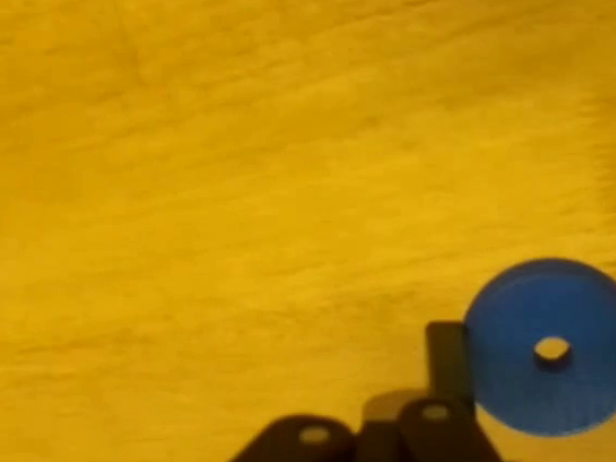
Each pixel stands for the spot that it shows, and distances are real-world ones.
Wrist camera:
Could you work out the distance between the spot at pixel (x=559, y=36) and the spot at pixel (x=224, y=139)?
4 inches.
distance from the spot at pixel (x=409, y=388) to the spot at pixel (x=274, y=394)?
2 inches.
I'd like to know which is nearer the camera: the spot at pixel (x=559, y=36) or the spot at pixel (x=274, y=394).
The spot at pixel (x=559, y=36).
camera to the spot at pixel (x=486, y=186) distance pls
9 inches.
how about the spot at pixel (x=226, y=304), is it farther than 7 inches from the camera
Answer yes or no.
Yes.
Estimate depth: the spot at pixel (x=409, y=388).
11 inches.
